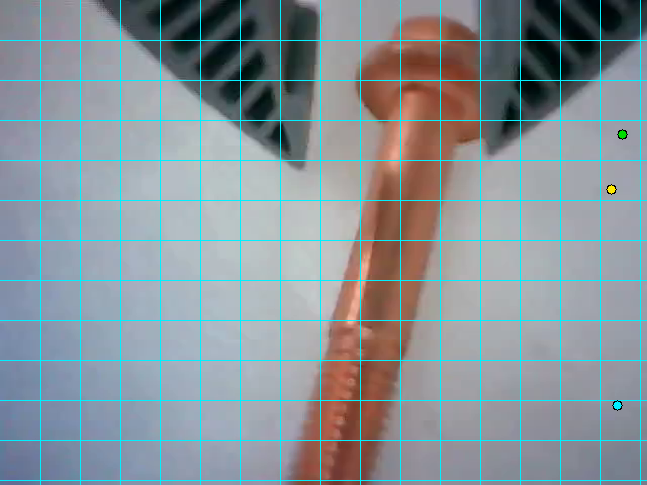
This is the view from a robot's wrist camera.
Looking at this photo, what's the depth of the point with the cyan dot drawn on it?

156 millimeters

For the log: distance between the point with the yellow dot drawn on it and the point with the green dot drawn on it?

16 millimeters

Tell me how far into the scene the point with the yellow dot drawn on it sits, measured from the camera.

133 millimeters

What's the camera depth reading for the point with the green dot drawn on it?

128 millimeters

